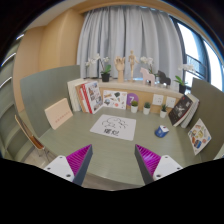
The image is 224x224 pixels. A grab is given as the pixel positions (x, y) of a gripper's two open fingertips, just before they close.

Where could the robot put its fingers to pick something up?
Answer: [[156, 128], [166, 136]]

